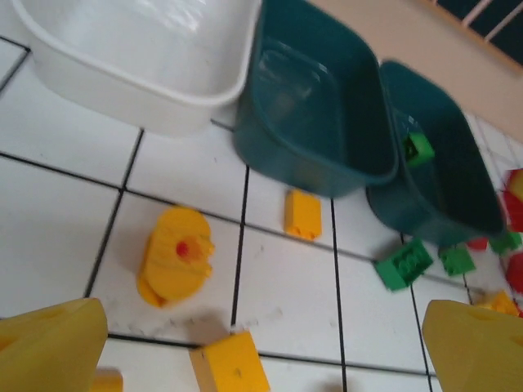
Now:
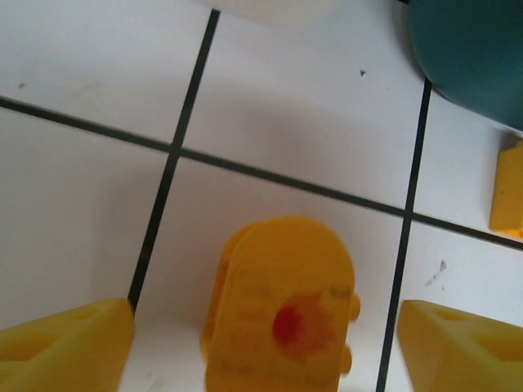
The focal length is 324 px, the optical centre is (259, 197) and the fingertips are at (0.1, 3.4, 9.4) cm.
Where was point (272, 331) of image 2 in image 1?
[175, 250]
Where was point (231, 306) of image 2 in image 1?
[157, 239]
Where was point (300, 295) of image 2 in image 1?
[187, 236]
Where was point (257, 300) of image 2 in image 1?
[168, 237]
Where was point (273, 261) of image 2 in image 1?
[175, 223]
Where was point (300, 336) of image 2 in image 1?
[187, 253]
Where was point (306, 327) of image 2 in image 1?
[190, 250]
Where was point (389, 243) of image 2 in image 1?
[233, 236]
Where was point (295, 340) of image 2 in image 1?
[185, 255]
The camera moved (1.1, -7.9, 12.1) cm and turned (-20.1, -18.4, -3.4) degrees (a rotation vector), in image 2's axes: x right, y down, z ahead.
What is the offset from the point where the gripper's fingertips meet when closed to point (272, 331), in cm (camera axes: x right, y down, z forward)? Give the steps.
Same point in image 1: (175, 250)
Lens distortion: small
With the camera's turn undone = (175, 250) rotated by (20.1, 18.4, 3.4) degrees = (282, 132)
Disparity in y = 132 − 331 = -199 px
Pixels from centre = 132 − 197 = -65 px
Depth = (focal length × move down − pixels from centre × move ahead) ÷ disparity = (324 × (-7.9) − (-65) × 12.1) ÷ (-199) = (-2559.6 − (-786.5)) ÷ (-199) = -1773.1 ÷ (-199) = 8.9 cm
Right of the camera = (x − centre x) × depth ÷ focal length = (272 − 259) × 8.9 ÷ 324 = 0.4 cm
Down from the camera = (y − centre y) × depth ÷ focal length = (331 − 197) × 8.9 ÷ 324 = 3.7 cm
Offset = (right, down, depth) − fingertips = (0.4, 3.7, 8.9) − (0.1, 3.4, 9.4) = (0.3, 0.3, -0.5) cm
Is that point where the fingertips would close? yes
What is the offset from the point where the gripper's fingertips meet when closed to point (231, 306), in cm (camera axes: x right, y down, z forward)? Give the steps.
Same point in image 1: (157, 239)
Lens distortion: small
With the camera's turn undone = (157, 239) rotated by (20.1, 18.4, 3.4) degrees = (265, 121)
Disparity in y = 121 − 306 = -185 px
Pixels from centre = 121 − 197 = -76 px
Depth = (focal length × move down − pixels from centre × move ahead) ÷ disparity = (324 × (-7.9) − (-76) × 12.1) ÷ (-185) = (-2559.6 − (-919.6)) ÷ (-185) = -1640 ÷ (-185) = 8.9 cm
Right of the camera = (x − centre x) × depth ÷ focal length = (231 − 259) × 8.9 ÷ 324 = -0.8 cm
Down from the camera = (y − centre y) × depth ÷ focal length = (306 − 197) × 8.9 ÷ 324 = 3.0 cm
Offset = (right, down, depth) − fingertips = (-0.8, 3.0, 8.9) − (0.1, 3.4, 9.4) = (-0.9, -0.4, -0.5) cm
Is that point where the fingertips would close? yes
